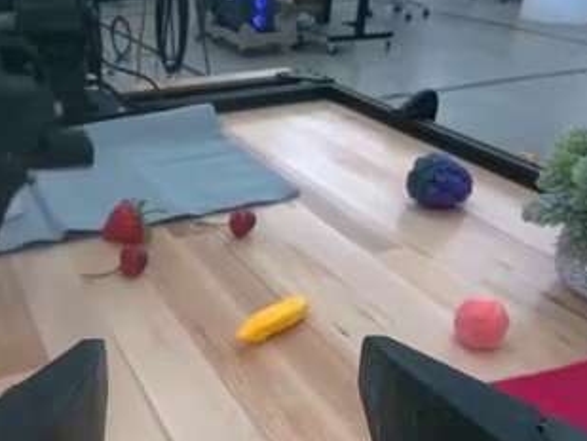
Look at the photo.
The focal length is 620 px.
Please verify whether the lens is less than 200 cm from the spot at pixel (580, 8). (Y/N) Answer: N
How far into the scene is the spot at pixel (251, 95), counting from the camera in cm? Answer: 83 cm
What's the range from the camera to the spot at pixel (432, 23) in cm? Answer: 593 cm
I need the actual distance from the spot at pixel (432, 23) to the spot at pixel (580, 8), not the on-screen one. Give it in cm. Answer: 120 cm
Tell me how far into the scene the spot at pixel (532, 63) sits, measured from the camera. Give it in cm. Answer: 496 cm
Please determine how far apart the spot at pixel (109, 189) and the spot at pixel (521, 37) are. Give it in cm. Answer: 565 cm
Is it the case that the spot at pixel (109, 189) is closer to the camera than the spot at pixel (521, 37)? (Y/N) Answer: Y
